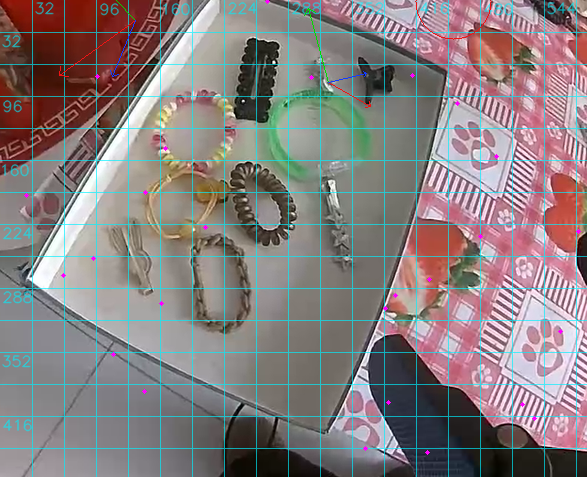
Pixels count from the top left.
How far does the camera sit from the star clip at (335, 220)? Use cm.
~32.4 centimetres.
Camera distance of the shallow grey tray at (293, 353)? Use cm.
~29.7 centimetres.
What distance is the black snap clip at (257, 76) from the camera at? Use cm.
~34.9 centimetres.
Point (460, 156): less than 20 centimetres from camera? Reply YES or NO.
NO.
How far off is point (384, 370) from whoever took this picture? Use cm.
~11.0 centimetres.
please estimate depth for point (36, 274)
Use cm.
~25.9 centimetres.
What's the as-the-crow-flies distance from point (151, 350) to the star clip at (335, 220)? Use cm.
~15.2 centimetres.
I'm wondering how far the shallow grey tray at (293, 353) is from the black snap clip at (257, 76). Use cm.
~20.9 centimetres.
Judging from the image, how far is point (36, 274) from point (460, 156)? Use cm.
~33.4 centimetres.
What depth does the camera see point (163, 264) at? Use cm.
~30.0 centimetres.
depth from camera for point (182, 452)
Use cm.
~77.1 centimetres.
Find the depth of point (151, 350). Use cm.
~28.2 centimetres.
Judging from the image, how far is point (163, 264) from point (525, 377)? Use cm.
~29.3 centimetres.
